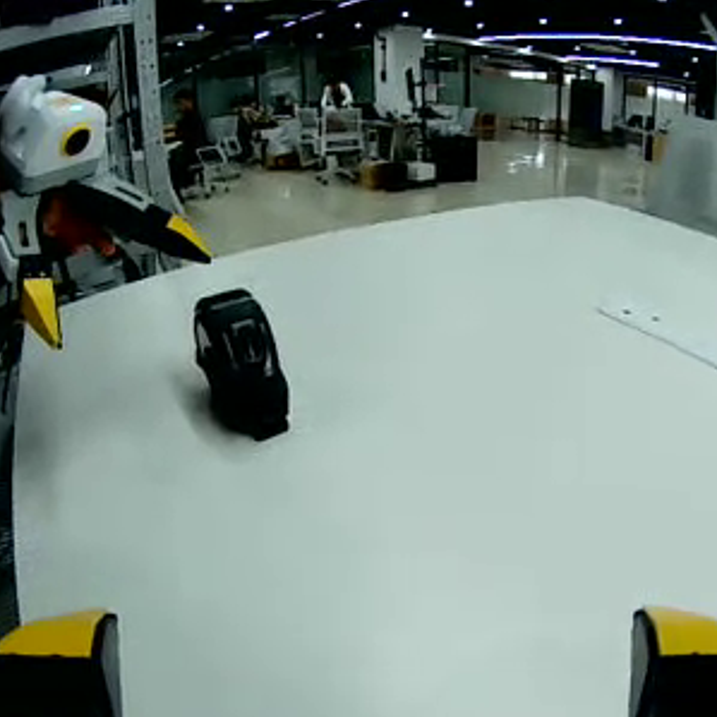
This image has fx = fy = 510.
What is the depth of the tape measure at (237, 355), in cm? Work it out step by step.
Physical size ≈ 10.8 cm
Endpoints: (216, 293), (265, 439)
Size in the image = sqrt((265 - 216)^2 + (439 - 293)^2) = 154 px
Depth = focal length * physical size / size in the image = 510 * 10.8 / 154 = 35.8 cm
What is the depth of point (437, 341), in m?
0.463
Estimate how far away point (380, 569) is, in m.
0.249
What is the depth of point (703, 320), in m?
0.506
